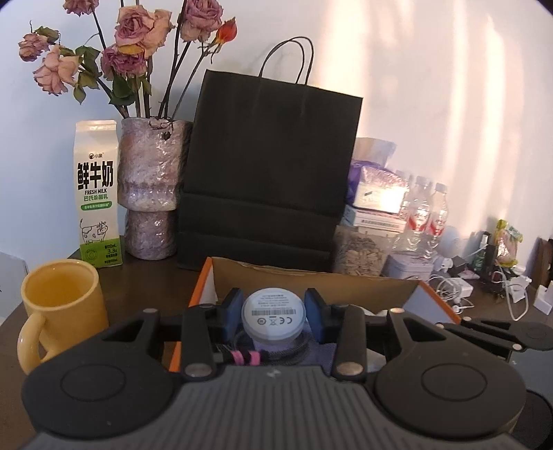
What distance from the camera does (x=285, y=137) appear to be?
1.226 feet

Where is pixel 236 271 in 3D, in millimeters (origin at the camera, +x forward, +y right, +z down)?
(332, -49, 53)

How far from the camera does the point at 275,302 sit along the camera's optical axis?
0.136 meters

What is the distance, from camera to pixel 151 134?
335 millimetres

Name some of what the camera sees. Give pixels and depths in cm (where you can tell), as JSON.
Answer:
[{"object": "black paper bag", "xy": [266, 173], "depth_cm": 39.0}, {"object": "part-filled box", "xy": [311, 282]}, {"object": "cluttered dark wooden table", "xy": [145, 273], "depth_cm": 37.7}, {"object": "yellow mug", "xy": [59, 308], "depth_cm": 16.1}, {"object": "milk carton", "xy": [97, 194], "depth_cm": 31.6}, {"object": "disc", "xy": [273, 317], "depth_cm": 12.9}]

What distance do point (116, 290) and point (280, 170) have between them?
1.009 feet

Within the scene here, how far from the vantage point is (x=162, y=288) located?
0.355 meters

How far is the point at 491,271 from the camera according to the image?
0.556m

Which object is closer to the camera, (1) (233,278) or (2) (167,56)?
(1) (233,278)

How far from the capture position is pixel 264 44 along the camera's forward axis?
0.406m

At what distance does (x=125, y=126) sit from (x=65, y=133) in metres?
0.260

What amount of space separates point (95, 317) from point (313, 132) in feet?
1.232

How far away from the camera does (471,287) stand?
0.471 metres

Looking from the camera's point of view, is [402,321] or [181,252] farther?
[181,252]

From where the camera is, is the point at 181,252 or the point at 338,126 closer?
the point at 338,126

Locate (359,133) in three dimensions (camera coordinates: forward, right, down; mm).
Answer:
(486, 176, -201)

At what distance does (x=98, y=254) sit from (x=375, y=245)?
48.1 cm

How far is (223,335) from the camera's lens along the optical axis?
0.300 feet
